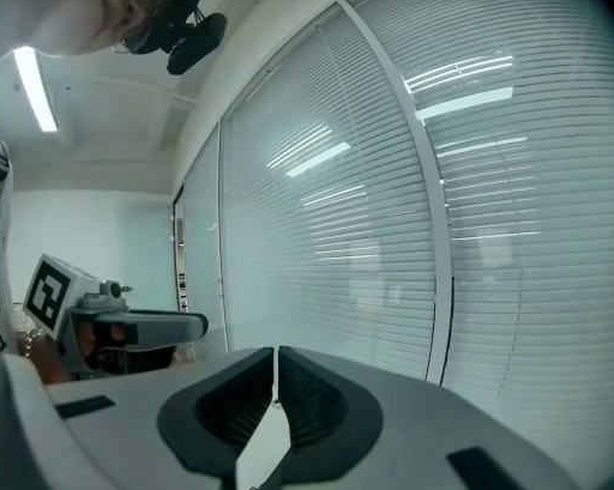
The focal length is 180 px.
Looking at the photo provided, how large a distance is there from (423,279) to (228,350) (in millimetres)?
1164

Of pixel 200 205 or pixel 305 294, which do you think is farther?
pixel 200 205

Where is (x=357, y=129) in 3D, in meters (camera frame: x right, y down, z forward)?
(0.158, -0.344, 0.500)

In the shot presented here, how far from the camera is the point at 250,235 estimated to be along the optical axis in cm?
84.4

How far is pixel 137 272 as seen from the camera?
1.875 metres

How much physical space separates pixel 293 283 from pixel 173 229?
2663 millimetres

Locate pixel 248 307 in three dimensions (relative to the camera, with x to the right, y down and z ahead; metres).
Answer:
(-0.289, 0.313, 0.842)

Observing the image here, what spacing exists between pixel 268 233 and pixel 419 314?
2.010 ft

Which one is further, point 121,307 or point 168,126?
point 168,126

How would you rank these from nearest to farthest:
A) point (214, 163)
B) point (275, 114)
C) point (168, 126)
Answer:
point (275, 114), point (214, 163), point (168, 126)

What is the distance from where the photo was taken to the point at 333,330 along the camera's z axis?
21.19 inches

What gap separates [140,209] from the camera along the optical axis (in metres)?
2.037

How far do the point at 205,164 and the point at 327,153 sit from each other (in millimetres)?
1231

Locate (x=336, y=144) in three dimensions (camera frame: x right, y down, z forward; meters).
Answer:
(0.099, -0.322, 0.550)

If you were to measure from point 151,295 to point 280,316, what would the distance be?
8.130 feet

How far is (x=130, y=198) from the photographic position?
1927 mm

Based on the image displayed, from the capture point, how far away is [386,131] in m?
0.443

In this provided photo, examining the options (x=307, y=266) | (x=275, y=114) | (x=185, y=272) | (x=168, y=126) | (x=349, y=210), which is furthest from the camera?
(x=168, y=126)

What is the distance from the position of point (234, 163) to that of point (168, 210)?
87.13 inches

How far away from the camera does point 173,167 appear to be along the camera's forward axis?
7.990 ft

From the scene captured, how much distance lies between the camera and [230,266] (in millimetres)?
970

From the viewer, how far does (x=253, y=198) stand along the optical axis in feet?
2.731

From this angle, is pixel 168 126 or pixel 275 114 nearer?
pixel 275 114
